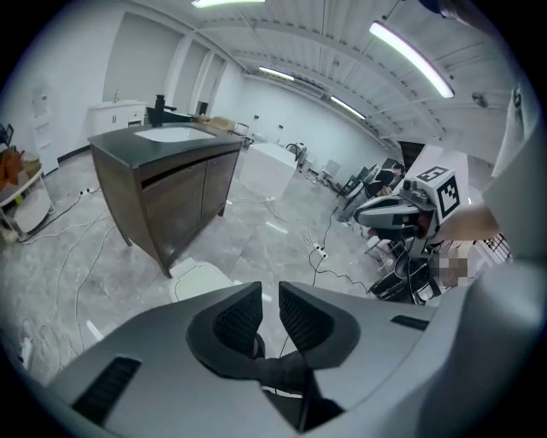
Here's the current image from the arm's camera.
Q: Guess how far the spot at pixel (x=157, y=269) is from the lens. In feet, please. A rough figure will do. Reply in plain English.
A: Maybe 2 ft.
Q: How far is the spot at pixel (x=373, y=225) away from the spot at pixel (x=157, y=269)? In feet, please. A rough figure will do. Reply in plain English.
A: About 4 ft.
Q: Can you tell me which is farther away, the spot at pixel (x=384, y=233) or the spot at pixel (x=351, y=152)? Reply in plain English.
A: The spot at pixel (x=351, y=152) is further.
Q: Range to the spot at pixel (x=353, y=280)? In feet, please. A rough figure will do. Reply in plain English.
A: 4 ft from the camera.
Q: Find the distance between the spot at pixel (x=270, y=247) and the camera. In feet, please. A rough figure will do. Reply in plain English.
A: 4 ft or so.
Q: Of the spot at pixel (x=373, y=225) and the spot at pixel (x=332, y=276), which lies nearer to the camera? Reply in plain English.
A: It looks like the spot at pixel (x=373, y=225) is nearer.
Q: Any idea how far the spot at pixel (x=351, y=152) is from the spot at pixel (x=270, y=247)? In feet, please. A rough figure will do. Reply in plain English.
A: Just about 17 ft.
